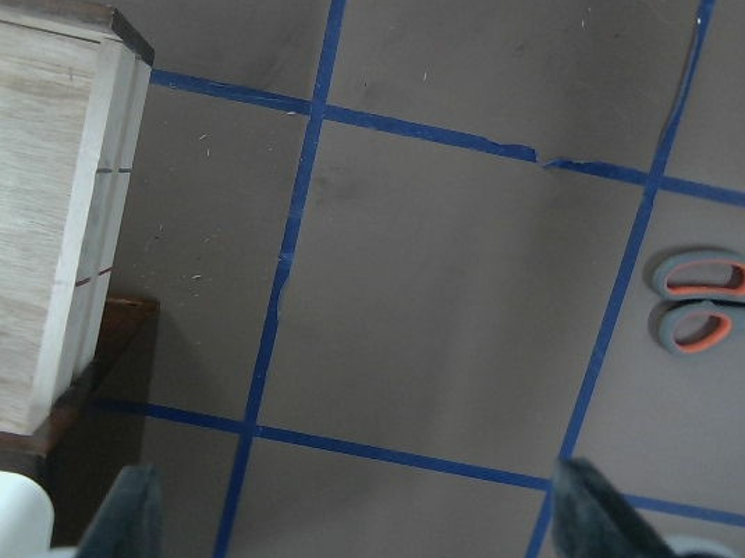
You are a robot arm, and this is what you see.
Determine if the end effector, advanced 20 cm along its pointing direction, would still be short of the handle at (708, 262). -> yes
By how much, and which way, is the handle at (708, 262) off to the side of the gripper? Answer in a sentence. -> Compared with the fingertips, the handle at (708, 262) sits off to the side by 10.8 in to the right.
